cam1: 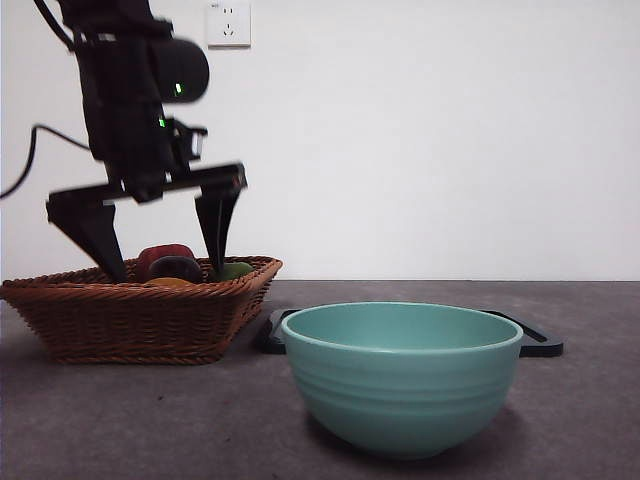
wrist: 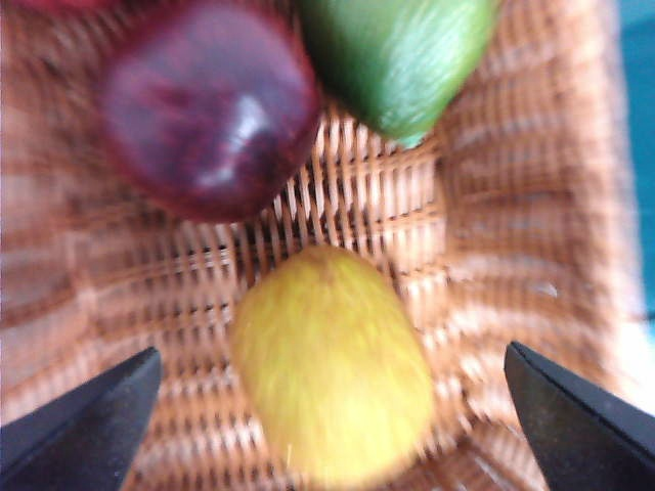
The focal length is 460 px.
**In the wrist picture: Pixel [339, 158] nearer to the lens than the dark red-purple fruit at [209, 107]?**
No

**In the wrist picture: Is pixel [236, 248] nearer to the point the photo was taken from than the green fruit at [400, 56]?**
No

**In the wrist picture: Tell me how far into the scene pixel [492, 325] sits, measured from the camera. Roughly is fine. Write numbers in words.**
Seventeen centimetres

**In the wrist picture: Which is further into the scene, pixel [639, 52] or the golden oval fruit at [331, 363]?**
Pixel [639, 52]

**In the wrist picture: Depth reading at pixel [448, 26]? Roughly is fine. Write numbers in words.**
Twelve centimetres

